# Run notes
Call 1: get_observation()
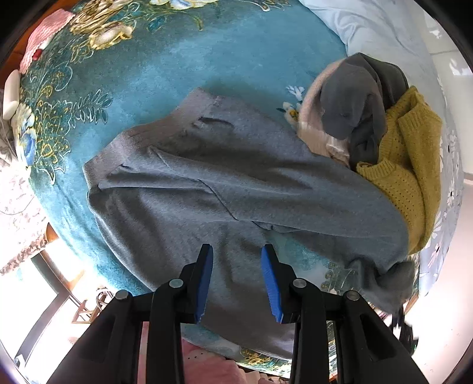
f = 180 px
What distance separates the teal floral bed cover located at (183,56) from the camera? 0.210m
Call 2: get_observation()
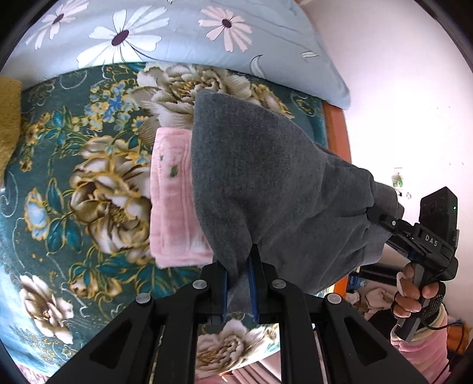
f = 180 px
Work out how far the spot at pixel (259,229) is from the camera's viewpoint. 0.124m
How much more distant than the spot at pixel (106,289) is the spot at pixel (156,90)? 0.048m
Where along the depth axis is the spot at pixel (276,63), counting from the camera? 0.349m
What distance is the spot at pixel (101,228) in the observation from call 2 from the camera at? 0.225m
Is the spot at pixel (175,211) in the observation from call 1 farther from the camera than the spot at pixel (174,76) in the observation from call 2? No
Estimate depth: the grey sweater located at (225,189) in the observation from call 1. 0.238m
